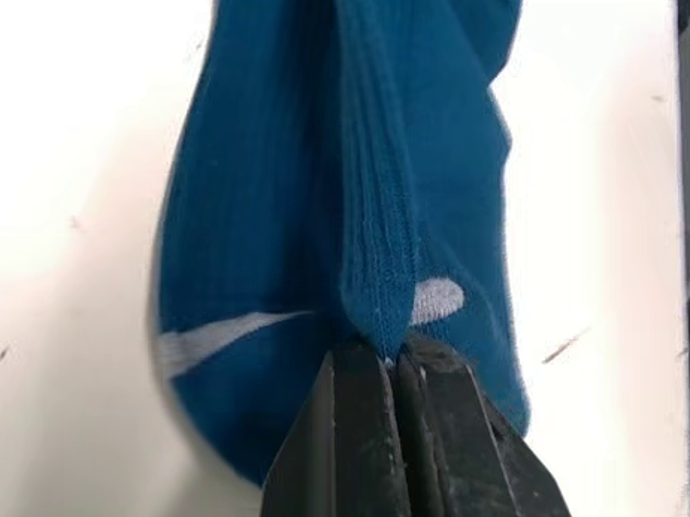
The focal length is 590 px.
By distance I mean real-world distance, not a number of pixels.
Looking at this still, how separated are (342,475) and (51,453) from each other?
70 millimetres

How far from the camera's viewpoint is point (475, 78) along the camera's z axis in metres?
0.167

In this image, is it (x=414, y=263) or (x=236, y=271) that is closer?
(x=414, y=263)

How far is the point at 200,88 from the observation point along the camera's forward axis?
149 millimetres

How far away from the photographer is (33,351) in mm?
111

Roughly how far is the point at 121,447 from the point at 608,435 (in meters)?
0.117

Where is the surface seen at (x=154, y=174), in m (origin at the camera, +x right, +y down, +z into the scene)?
(-0.045, -0.020, 0.138)

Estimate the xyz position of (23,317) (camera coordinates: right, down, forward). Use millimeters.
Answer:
(-63, 12, 113)

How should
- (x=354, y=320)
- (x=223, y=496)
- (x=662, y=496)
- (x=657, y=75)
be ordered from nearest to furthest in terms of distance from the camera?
(x=354, y=320)
(x=223, y=496)
(x=662, y=496)
(x=657, y=75)

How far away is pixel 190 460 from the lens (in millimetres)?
110

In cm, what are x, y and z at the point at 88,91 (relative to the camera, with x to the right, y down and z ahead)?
(-6.2, -4.0, 14.3)

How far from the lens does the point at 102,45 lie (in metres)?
0.152

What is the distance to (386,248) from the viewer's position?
0.309ft

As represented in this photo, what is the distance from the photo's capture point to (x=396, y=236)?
0.096 meters

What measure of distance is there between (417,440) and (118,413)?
68 millimetres

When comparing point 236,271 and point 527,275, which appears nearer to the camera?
point 236,271

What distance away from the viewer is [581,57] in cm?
22.5

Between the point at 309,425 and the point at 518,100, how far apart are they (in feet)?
0.532

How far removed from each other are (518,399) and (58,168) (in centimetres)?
11.4

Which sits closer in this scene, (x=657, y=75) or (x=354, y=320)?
(x=354, y=320)

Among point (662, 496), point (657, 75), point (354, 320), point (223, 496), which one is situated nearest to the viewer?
point (354, 320)

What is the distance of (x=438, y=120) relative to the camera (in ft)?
0.502

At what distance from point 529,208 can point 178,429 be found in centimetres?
11.8
